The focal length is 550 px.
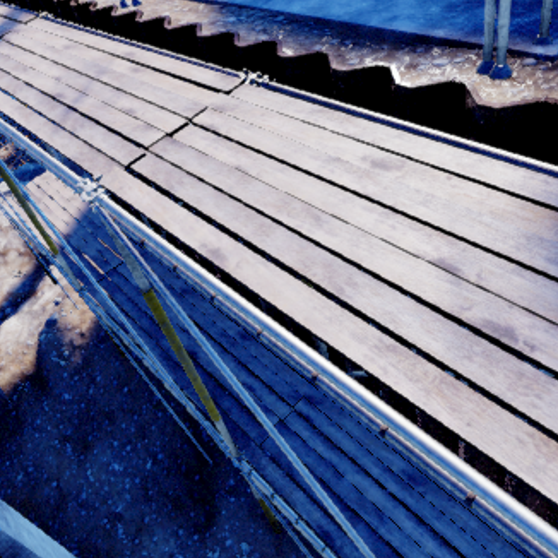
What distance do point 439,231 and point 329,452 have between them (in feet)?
13.9

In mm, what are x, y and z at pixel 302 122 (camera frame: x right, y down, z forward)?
(130, -1003, 3431)

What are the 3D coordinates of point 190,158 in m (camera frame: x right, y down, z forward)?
(-0.58, -0.78, 3.40)

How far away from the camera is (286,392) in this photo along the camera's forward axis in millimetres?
6800

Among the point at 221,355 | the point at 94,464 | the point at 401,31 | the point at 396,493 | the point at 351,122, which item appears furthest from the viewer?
the point at 94,464

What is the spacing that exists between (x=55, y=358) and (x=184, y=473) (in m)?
3.60

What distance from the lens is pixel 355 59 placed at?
3.65 metres

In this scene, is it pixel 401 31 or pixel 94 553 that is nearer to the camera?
pixel 401 31

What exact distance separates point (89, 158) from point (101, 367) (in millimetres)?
7291

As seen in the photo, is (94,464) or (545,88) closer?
(545,88)

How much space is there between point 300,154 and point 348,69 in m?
0.73

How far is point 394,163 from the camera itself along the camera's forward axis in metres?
2.99

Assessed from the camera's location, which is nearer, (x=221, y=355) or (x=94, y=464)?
(x=221, y=355)

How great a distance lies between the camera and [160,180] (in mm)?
3315

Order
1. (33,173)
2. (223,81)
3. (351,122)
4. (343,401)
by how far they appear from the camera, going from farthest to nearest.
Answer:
(33,173)
(223,81)
(351,122)
(343,401)

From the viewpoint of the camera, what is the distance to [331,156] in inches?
123

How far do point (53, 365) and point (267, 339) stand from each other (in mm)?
9422

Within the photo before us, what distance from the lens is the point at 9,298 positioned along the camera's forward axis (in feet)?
43.2

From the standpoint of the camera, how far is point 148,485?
9.27 metres

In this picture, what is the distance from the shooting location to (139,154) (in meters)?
3.52

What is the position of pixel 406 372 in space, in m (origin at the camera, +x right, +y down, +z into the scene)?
(0.46, 0.33, 2.18)

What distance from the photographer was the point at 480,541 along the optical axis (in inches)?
217

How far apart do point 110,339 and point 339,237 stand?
8548mm
